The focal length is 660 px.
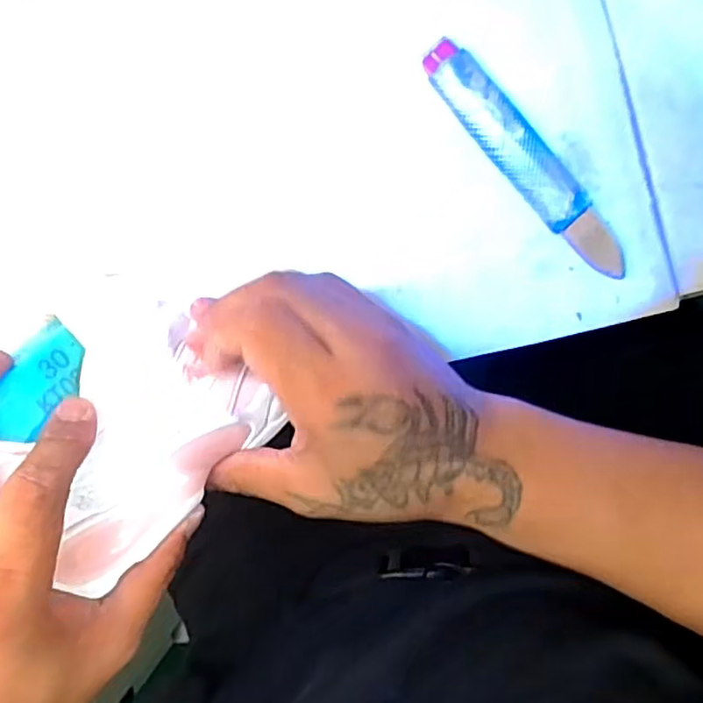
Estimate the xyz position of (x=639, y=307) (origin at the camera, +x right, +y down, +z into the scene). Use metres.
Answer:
(0.166, -0.025, 0.383)

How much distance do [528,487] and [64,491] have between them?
0.190m

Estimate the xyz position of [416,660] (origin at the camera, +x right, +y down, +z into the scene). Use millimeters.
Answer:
(29, 139, 300)

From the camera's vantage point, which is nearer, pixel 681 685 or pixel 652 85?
pixel 681 685

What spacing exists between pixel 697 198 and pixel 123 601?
35.7 cm

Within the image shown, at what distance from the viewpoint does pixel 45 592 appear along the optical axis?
23.6 centimetres

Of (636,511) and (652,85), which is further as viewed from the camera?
(652,85)

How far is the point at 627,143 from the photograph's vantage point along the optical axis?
1.228ft

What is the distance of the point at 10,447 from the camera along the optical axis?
26.3 centimetres

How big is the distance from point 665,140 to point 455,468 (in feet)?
0.762

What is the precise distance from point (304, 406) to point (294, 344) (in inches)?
0.95

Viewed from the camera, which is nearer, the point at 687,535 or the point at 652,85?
the point at 687,535

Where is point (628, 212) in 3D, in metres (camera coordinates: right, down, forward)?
(0.158, -0.079, 0.379)

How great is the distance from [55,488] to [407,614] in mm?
176

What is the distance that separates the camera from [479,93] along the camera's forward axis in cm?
37.0

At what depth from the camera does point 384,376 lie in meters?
0.267

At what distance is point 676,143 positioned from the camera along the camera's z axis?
1.214 feet

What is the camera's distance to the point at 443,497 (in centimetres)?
28.2

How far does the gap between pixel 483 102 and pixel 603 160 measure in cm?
7.6

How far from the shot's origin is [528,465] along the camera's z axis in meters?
0.293

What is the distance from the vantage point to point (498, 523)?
0.943 feet
